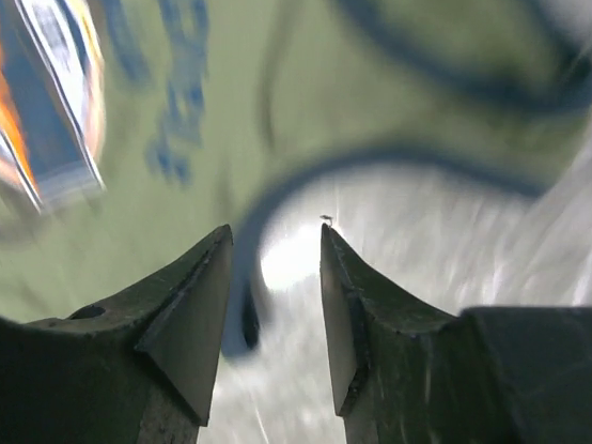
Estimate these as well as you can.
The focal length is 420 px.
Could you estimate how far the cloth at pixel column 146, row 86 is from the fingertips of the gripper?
around 14.5 centimeters
